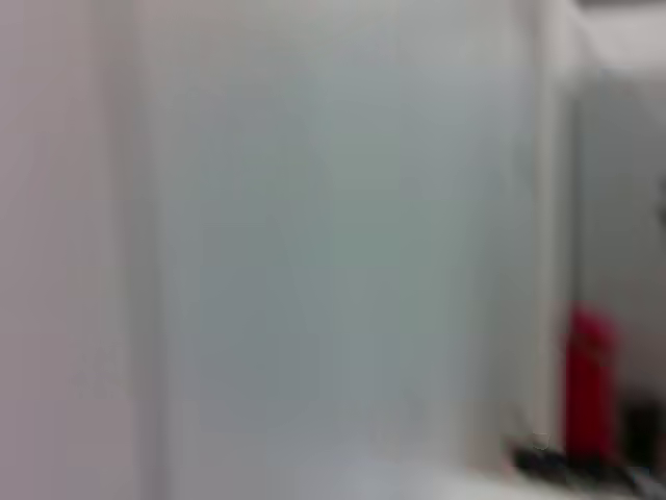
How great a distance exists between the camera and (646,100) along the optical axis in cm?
101.1

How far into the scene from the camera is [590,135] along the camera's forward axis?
102.6 centimetres

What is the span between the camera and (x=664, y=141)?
102.2 centimetres

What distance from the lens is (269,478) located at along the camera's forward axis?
0.370m

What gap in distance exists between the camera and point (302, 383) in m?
0.393

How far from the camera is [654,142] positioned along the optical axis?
102.4 centimetres

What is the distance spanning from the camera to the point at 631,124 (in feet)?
3.349

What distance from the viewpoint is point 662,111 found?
1.013 m
